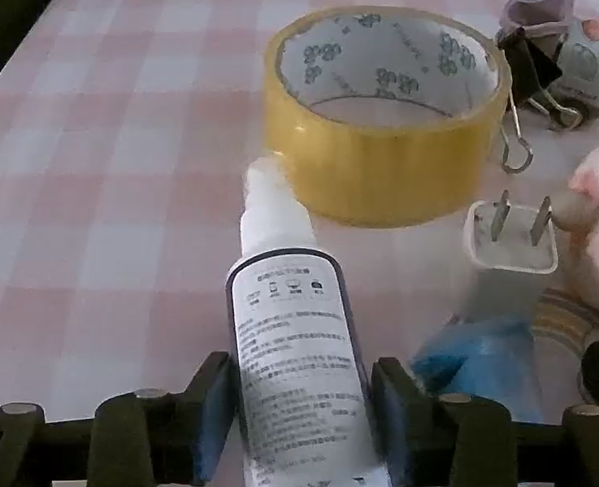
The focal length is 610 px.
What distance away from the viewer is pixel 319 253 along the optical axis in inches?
6.31

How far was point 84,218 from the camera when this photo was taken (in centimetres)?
21.1

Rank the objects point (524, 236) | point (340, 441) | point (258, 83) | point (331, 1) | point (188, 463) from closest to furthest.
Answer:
point (188, 463), point (340, 441), point (524, 236), point (258, 83), point (331, 1)

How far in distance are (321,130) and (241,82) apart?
0.297 feet

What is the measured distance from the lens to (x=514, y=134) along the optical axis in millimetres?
249

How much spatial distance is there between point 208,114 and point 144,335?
0.355 feet

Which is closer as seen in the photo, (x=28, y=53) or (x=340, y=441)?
(x=340, y=441)

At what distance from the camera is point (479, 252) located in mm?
172

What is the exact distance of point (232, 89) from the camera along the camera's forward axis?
0.862 feet

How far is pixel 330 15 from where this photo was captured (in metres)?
0.227

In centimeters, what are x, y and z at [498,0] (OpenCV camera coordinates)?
(12.0, -14.5, 33.1)

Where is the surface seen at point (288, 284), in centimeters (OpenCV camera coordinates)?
(-0.3, 1.0, 15.1)

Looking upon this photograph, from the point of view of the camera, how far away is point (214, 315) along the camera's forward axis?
18.7 cm

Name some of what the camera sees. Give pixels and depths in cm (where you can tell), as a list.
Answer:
- clear spray bottle (298,361)
- pink checked tablecloth (127,109): 25.2 cm
- black binder clip (526,68): 22.3 cm
- white plug adapter (510,256): 17.1 cm

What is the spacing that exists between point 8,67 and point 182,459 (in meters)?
0.253

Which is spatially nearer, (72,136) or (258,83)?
(72,136)

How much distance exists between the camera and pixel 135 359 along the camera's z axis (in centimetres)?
17.6

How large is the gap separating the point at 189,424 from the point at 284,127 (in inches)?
4.85
